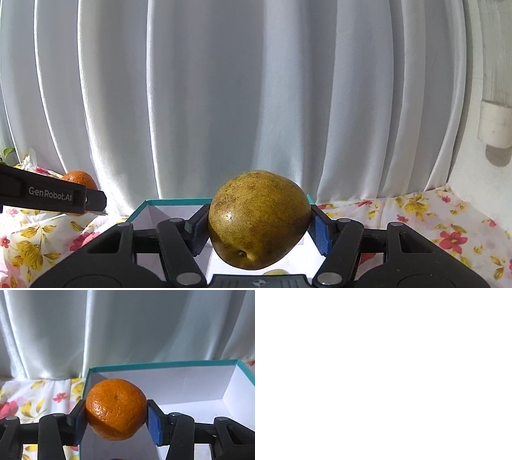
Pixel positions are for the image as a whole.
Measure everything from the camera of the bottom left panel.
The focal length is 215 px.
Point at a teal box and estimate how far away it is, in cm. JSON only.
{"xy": [252, 380], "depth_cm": 31.5}
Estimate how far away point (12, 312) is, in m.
0.362
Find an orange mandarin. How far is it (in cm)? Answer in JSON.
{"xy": [116, 409], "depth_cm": 12.0}
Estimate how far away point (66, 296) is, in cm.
36.8
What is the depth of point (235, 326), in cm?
44.6
